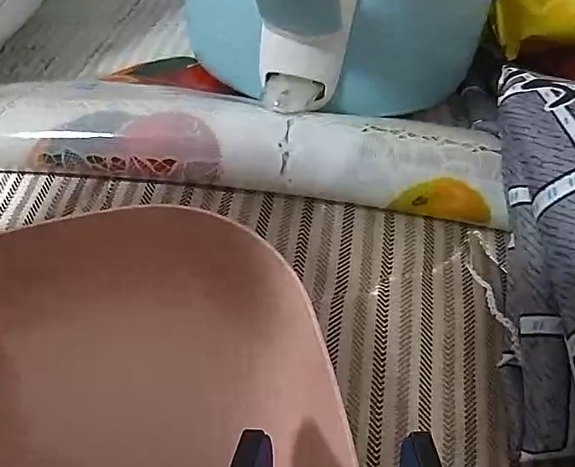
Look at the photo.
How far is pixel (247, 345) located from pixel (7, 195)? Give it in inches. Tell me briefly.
About 5.1 inches, straight-line.
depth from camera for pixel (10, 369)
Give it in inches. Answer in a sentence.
The depth is 5.9 inches.
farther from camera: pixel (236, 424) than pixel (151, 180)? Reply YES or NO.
NO
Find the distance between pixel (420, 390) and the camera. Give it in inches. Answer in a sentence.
That's 6.2 inches.
